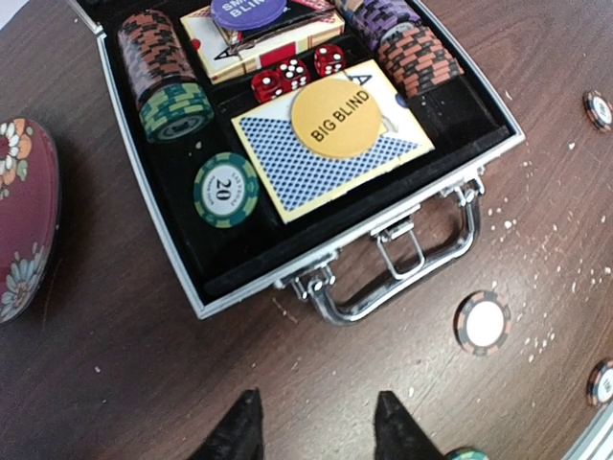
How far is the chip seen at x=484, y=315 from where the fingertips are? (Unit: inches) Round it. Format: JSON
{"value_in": 5}
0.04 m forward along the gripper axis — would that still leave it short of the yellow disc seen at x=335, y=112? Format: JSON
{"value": true}
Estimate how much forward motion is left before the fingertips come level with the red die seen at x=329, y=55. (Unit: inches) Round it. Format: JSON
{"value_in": 6}
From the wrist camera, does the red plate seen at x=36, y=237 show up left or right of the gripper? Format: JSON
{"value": "left"}
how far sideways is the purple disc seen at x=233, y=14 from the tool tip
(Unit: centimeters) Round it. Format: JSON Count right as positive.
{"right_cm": -5}
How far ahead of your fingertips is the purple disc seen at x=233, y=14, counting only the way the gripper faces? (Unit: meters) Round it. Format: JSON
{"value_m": 0.13}
